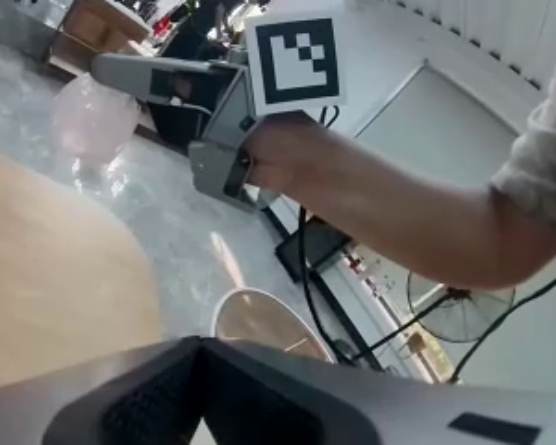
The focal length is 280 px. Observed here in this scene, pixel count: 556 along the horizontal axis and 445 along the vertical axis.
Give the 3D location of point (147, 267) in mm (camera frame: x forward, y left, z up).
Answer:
(550, 273, -102)

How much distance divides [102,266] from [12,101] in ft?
4.981

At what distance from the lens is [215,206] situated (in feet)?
7.756

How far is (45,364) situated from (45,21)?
8.761 feet

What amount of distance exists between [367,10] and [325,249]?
2984 mm

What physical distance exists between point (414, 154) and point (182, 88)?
124.88 inches

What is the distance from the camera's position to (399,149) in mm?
2959

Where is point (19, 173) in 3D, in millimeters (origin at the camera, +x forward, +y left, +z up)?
(398, 506, 92)

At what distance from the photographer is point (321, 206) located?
248mm

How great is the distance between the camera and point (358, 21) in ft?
10.133

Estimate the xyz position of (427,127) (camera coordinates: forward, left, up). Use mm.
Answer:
(2870, -1616, 963)

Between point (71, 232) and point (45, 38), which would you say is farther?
point (45, 38)

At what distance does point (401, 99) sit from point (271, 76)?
11.102 feet

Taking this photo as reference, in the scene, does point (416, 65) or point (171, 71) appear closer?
point (171, 71)

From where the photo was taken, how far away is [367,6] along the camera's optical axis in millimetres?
3026

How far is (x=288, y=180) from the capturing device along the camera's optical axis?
239 millimetres

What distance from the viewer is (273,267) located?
2.429 meters

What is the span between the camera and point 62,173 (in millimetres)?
1091

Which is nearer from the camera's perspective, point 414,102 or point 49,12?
point 49,12

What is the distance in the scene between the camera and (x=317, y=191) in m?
0.238

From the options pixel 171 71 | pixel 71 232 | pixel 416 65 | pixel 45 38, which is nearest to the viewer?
pixel 171 71

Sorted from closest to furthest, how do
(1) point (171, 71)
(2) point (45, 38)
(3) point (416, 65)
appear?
(1) point (171, 71)
(2) point (45, 38)
(3) point (416, 65)

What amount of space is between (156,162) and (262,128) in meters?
2.099
